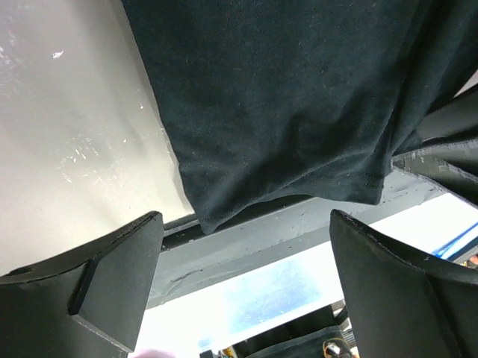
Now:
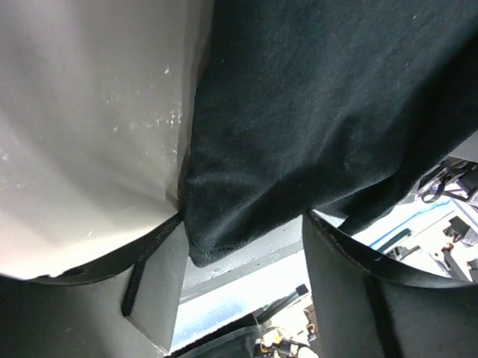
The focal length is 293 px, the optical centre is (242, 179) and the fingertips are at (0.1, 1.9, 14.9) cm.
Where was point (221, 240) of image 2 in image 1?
[213, 211]
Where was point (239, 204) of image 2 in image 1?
[217, 184]
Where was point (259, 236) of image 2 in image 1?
[244, 209]
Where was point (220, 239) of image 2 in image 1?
[213, 210]
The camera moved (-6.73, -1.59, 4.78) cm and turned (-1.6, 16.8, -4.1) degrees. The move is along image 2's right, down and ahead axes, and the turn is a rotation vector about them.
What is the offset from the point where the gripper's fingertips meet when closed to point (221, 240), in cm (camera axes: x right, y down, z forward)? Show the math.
Same point in image 1: (213, 211)
Lens distortion: small
With the camera's turn undone = (213, 211) rotated by (1.6, -16.8, 4.1) degrees = (119, 199)
Disparity in x = 119 - 221 = -102 px
Pixels from centre = 119 - 242 = -123 px
Depth = (focal length * move right - pixels from centre * move ahead) / disparity = (293 * (-6.73) - (-123) * 4.78) / (-102) = (-1971.89 - (-587.94)) / (-102) = -1383.95 / (-102) = 13.6 cm
Right of the camera = (x - centre x) * depth / focal length = (221 - 242) * 13.6 / 293 = -1.0 cm
Down from the camera = (y - centre y) * depth / focal length = (240 - 179) * 13.6 / 293 = 2.8 cm
Offset = (right, down, depth) - fingertips = (-1.0, 2.8, 13.6) - (0.1, 1.9, 14.9) = (-1.1, 0.9, -1.3) cm
Between the fingers? yes
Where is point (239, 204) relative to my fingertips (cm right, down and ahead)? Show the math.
Same point in image 1: (217, 184)
Lens distortion: small
With the camera's turn undone = (217, 184) rotated by (1.6, -16.8, 4.1) degrees = (126, 171)
Disparity in x = 126 - 239 = -113 px
Pixels from centre = 126 - 242 = -116 px
Depth = (focal length * move right - pixels from centre * move ahead) / disparity = (293 * (-6.73) - (-116) * 4.78) / (-113) = (-1971.89 - (-554.48)) / (-113) = -1417.41 / (-113) = 12.5 cm
Right of the camera = (x - centre x) * depth / focal length = (239 - 242) * 12.5 / 293 = -0.1 cm
Down from the camera = (y - centre y) * depth / focal length = (204 - 179) * 12.5 / 293 = 1.1 cm
Offset = (right, down, depth) - fingertips = (-0.1, 1.1, 12.5) - (0.1, 1.9, 14.9) = (-0.2, -0.8, -2.4) cm
Between the fingers? no
